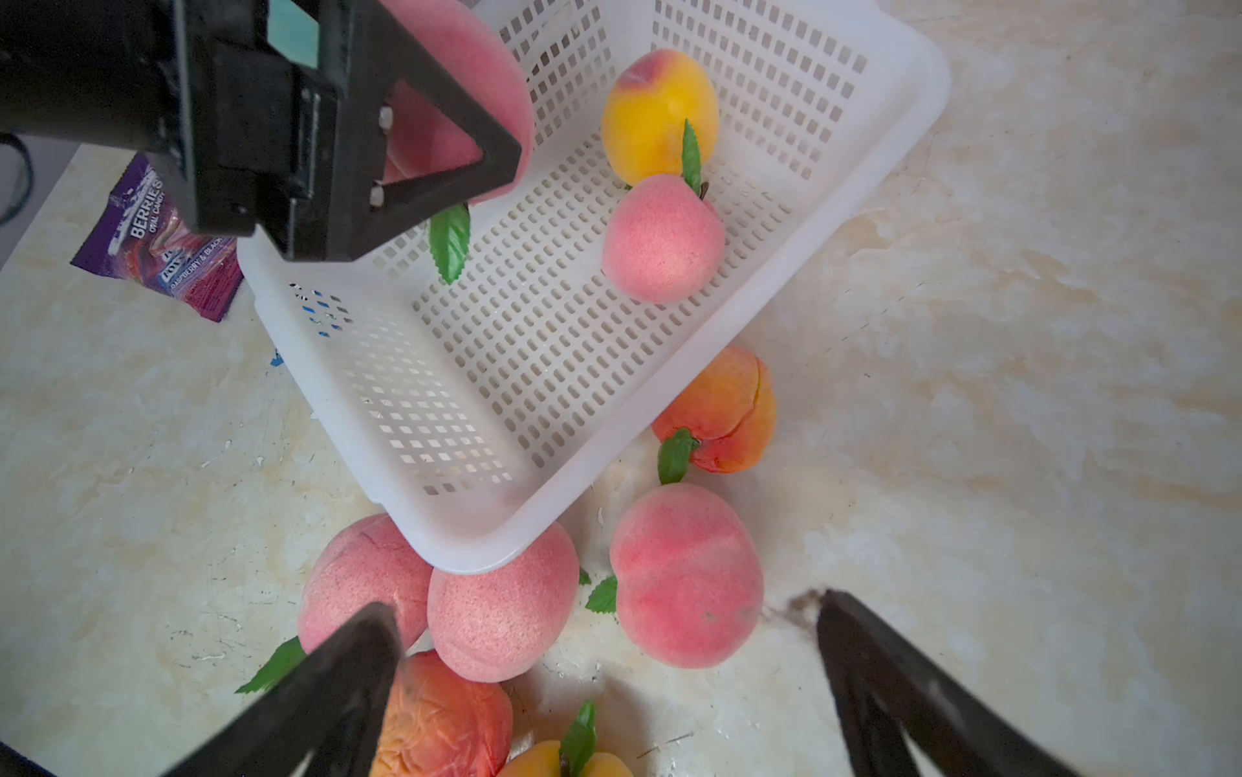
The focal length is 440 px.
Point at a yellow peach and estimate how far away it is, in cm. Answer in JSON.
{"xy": [662, 95], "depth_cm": 28.1}
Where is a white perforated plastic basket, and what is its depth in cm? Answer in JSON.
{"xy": [480, 390], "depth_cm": 32.1}
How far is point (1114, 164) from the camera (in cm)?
29.9
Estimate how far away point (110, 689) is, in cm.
30.7
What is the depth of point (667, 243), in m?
0.259
